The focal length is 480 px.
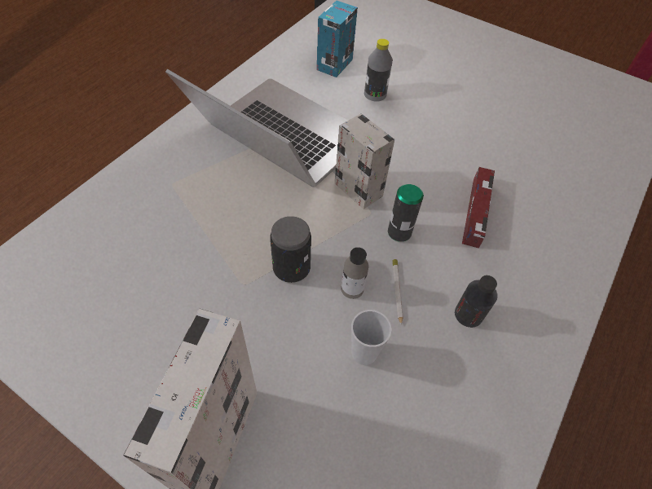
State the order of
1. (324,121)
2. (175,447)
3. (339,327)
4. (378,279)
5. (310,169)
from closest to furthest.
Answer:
(175,447) < (339,327) < (378,279) < (310,169) < (324,121)

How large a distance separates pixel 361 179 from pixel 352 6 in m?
0.556

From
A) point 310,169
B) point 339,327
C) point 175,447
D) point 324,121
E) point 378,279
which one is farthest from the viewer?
point 324,121

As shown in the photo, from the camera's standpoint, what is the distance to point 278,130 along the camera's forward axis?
3.989 feet

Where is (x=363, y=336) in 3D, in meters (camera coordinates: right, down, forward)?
(0.070, 0.169, 0.894)

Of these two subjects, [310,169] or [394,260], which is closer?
[394,260]

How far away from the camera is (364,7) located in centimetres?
159.0

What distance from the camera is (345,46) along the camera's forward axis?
1328 mm

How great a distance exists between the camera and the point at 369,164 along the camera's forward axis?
3.223 ft

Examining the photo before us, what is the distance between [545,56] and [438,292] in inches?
36.94

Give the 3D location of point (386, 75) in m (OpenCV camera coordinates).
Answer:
(0.158, -0.439, 1.257)

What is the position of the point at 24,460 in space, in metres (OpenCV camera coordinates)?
(-0.877, 0.626, 1.406)

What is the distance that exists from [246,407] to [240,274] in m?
0.287

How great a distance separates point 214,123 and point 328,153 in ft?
0.958

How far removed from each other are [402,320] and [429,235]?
227mm

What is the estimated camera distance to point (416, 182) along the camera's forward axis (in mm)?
1153

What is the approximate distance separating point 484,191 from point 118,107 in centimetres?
188.3

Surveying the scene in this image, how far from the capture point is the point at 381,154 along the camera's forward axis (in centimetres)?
98.2

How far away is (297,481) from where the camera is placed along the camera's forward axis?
0.771m

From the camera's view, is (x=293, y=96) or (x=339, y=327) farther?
(x=293, y=96)

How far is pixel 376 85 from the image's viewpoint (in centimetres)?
127.5

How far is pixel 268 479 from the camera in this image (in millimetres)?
771

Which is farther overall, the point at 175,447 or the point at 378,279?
the point at 378,279
